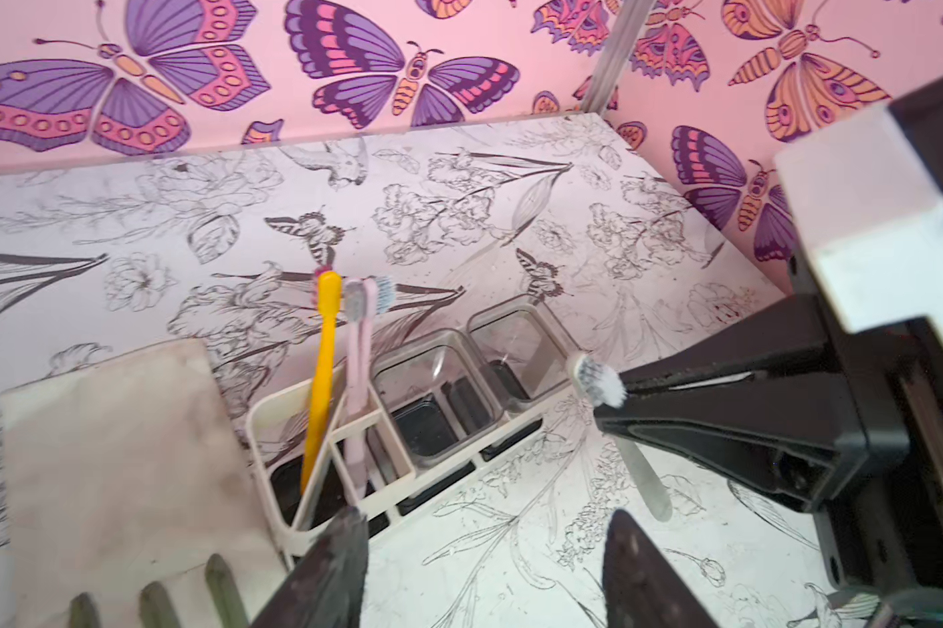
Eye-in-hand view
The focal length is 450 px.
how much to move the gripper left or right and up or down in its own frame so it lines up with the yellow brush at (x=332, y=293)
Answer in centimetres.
8.3 left, 2.7 down

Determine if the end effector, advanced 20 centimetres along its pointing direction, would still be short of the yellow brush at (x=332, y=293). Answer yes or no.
No

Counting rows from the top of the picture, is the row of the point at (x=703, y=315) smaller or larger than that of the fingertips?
Smaller

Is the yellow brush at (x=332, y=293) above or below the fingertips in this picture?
Above

